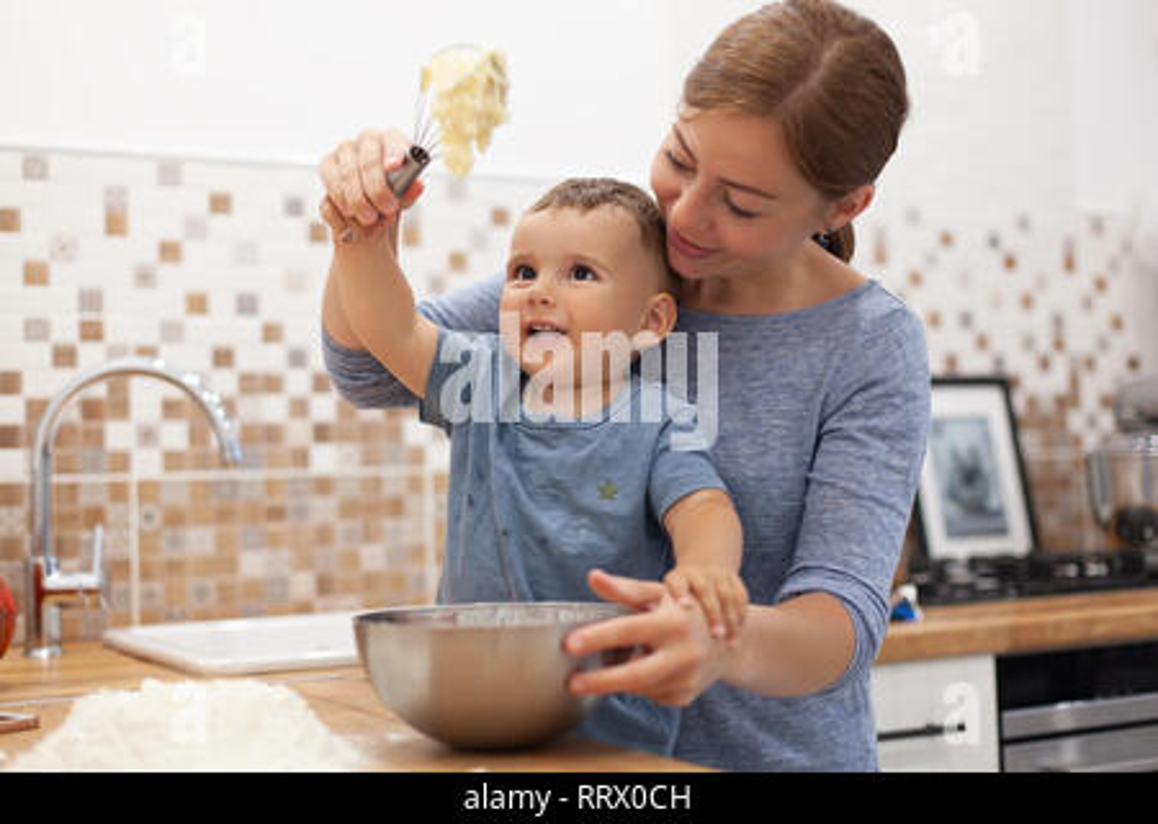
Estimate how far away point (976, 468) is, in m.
2.740
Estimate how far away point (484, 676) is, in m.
0.811
